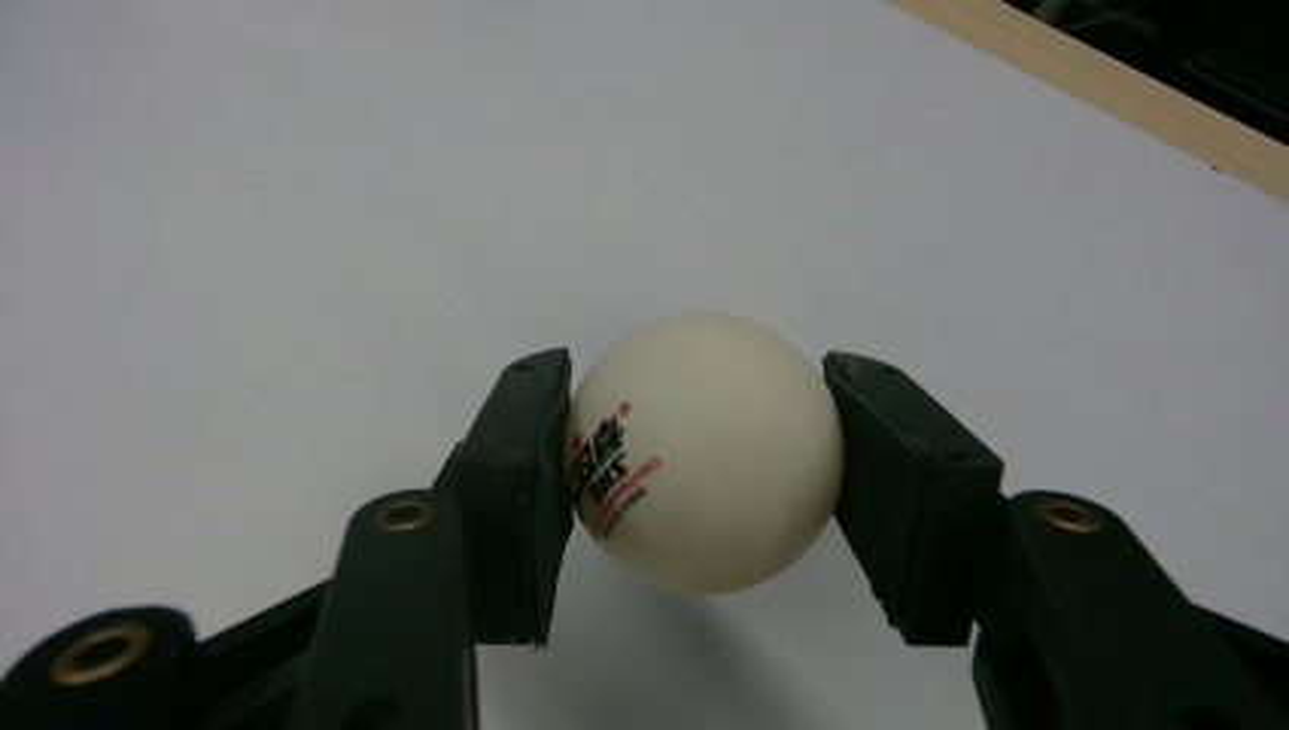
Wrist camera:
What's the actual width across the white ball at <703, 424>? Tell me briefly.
The width of the white ball at <703, 424> is 35 mm.

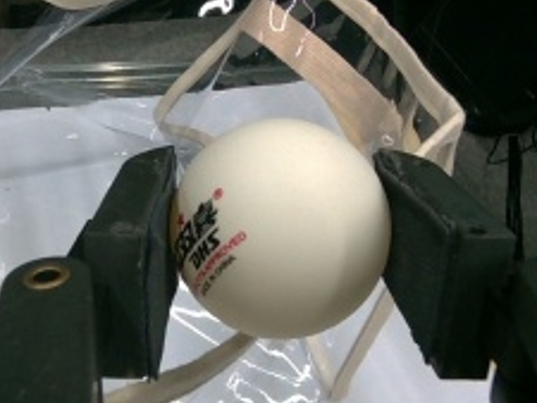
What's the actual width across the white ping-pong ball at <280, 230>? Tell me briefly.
The width of the white ping-pong ball at <280, 230> is 37 mm.

